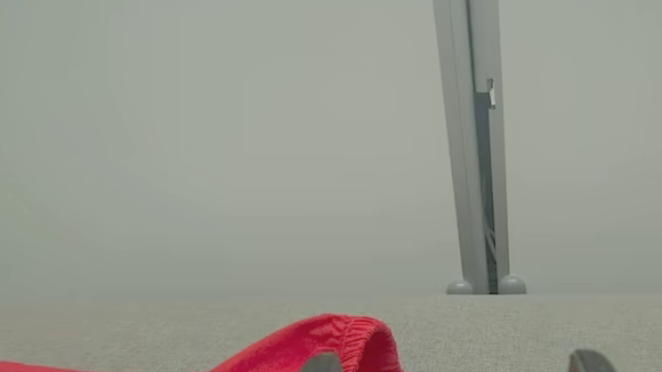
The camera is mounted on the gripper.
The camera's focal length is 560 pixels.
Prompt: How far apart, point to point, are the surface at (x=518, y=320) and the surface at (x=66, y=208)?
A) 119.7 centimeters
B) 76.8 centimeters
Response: B) 76.8 centimeters

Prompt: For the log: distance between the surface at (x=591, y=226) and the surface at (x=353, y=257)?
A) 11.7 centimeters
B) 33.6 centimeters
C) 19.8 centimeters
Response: B) 33.6 centimeters

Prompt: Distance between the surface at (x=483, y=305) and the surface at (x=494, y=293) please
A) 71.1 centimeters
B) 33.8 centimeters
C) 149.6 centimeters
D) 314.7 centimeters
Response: B) 33.8 centimeters

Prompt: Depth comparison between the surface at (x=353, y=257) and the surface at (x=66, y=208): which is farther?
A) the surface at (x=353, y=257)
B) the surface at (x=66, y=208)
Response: B) the surface at (x=66, y=208)

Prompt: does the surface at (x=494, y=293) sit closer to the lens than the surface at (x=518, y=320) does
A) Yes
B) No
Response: B) No

